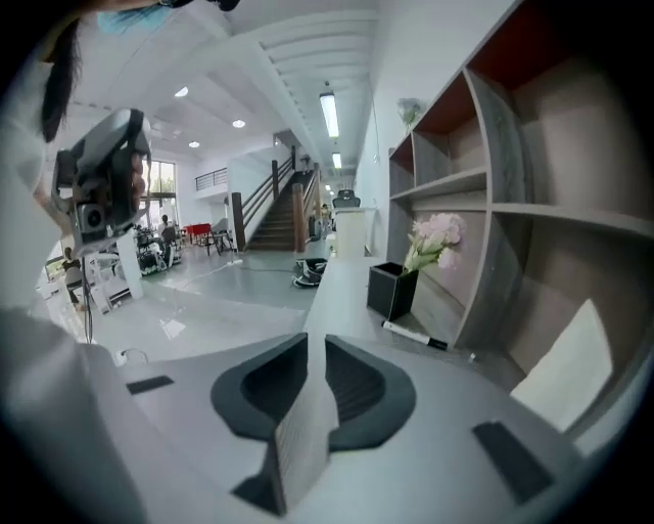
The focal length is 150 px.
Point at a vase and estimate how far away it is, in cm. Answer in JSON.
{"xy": [393, 290], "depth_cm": 31.7}
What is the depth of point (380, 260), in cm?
82.6
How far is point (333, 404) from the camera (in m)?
0.170
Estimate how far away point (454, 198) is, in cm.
36.8
